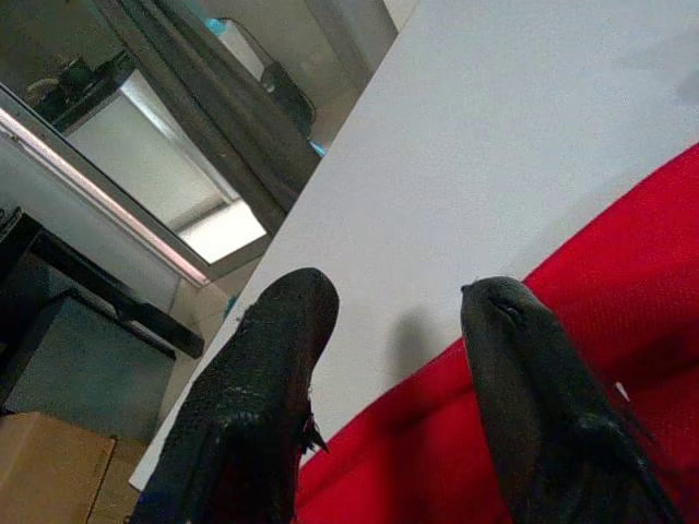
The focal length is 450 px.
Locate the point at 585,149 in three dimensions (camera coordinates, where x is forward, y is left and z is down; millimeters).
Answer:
(205, -110, -54)

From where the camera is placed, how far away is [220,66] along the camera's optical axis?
3.314ft

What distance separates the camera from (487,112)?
27.0cm

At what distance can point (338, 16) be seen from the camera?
1.137 m

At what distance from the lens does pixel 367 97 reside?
393 mm

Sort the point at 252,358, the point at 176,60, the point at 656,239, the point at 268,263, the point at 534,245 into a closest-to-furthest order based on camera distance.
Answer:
the point at 252,358, the point at 656,239, the point at 534,245, the point at 268,263, the point at 176,60

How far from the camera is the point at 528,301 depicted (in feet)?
0.257

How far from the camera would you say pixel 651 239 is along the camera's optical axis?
13.5 cm

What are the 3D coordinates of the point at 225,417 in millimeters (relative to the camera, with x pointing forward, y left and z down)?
(58, 17, 20)

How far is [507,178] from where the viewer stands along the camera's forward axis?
22.1 cm

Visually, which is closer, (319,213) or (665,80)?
(665,80)

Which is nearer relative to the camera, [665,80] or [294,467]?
[294,467]

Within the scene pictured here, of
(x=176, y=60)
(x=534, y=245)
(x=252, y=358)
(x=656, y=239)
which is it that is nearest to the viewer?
(x=252, y=358)

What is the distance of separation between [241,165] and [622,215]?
1.139 m

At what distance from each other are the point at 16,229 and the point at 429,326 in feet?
4.204

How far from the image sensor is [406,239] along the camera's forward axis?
0.763ft

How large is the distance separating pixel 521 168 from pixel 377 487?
164 mm

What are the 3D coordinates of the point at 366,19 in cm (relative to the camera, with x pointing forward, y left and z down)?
(110.2, -3.5, -62.1)

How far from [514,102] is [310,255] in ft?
0.509

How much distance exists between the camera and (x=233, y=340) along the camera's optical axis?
71 mm

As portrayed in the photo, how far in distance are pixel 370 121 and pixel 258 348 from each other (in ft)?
1.047

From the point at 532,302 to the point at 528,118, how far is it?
19.9cm
